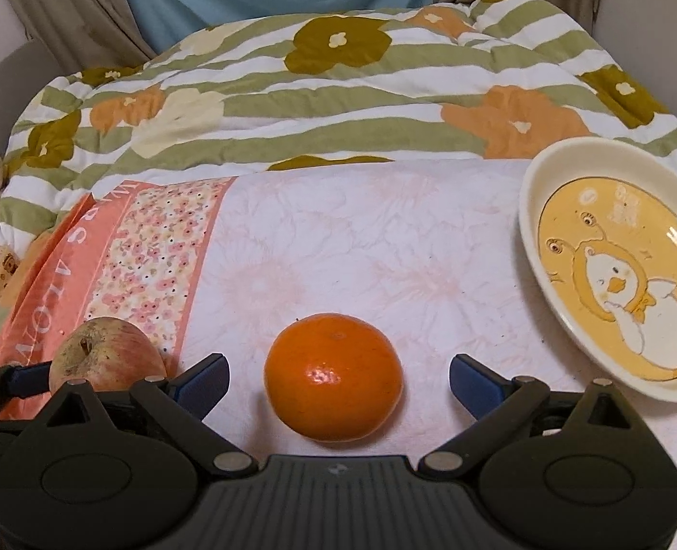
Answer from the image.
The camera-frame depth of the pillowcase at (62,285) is 10 inches.
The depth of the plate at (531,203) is 8 inches.
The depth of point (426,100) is 24 inches.
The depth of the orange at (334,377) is 5 inches.
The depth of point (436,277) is 8 inches.
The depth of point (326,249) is 9 inches.
